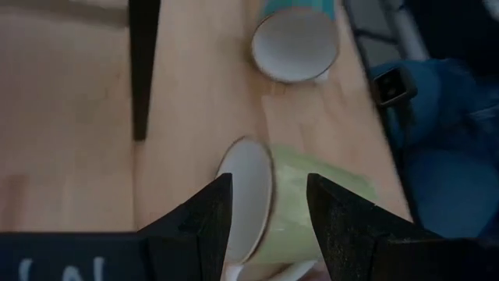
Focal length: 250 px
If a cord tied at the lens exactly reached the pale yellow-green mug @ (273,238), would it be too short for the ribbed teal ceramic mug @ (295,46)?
yes
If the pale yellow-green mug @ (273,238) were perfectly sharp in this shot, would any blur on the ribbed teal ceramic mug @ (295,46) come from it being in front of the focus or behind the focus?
behind the focus
